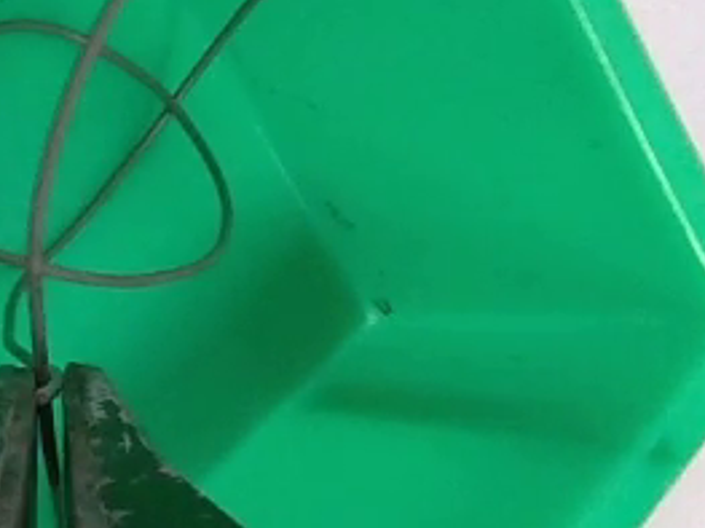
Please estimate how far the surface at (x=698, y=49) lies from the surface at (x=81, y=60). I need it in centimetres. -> 19.9 centimetres.
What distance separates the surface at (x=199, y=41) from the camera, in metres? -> 0.216 metres.
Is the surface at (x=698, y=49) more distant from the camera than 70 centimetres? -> No.
